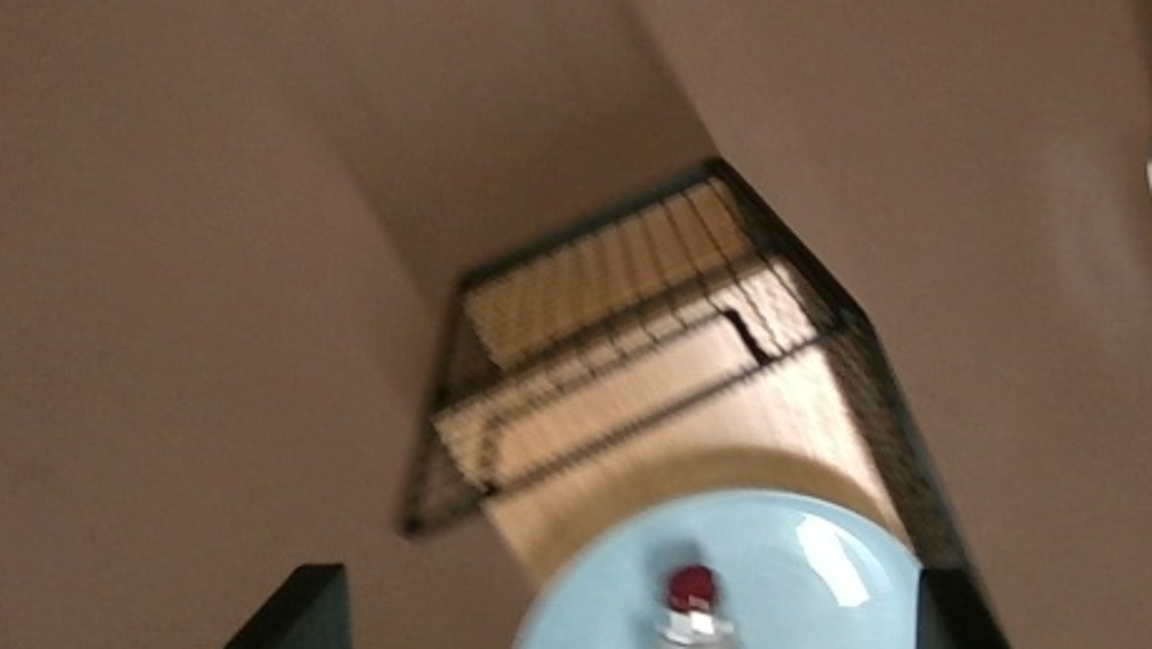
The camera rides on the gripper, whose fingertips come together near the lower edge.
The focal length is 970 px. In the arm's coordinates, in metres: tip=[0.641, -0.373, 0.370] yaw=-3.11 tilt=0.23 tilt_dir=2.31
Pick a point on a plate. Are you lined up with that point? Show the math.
Plate: pixel (817, 582)
Going straight down, the gripper lands at: (567, 194)
Offset right in the image ~ 0.095 m
Offset up in the image ~ -0.144 m
Image right, in the arm's axes = (cos(yaw), sin(yaw)) = (cos(-3.11), sin(-3.11)) = (-1.000, -0.032)
Image up, in the arm's axes = (-sin(yaw), cos(yaw)) = (0.032, -1.000)
Move = offset right * image right + offset up * image up = 0.095 * (-1.000, -0.032) + (-0.144) * (0.032, -1.000) = (-0.100, 0.141) m
Target = tip + move = (0.641, -0.373) + (-0.100, 0.141) = (0.541, -0.232) m
Length of the move = sqrt((-0.100)**2 + 0.141**2) = 0.173 m
Lined up (within 0.02 m)? 0.173 >= 0.02, so no
